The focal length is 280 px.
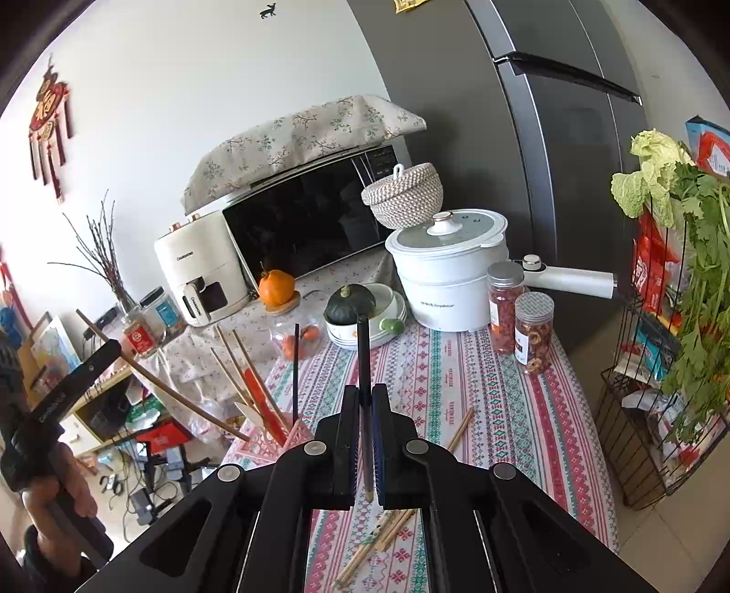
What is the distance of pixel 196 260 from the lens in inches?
24.90

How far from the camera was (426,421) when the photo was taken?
388 mm

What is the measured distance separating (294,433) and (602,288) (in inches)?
19.80

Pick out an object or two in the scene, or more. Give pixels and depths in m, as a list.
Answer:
- white cooker [450, 278]: 0.439 m
- patterned tablecloth [479, 411]: 0.369 m
- black chopstick [364, 365]: 0.132 m
- green squash [351, 304]: 0.541 m

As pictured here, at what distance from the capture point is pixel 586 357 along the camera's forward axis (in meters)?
0.654

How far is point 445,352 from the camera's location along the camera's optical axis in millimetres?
491

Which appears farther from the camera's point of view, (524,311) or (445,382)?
(445,382)

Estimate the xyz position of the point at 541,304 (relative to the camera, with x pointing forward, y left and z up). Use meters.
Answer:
(0.330, -0.237, 0.023)

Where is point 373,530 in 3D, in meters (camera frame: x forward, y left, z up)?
(0.266, -0.008, -0.248)

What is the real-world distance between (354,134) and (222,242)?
1.461 feet

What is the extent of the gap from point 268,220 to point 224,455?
2.569ft

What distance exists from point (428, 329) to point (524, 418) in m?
0.274

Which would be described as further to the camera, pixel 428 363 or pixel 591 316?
pixel 591 316

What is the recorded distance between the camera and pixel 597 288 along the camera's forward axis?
338 millimetres

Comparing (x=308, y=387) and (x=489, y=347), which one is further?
(x=308, y=387)

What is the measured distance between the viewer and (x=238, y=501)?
5.7 centimetres

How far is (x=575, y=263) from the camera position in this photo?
52.3 cm

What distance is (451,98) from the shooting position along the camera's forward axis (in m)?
0.522
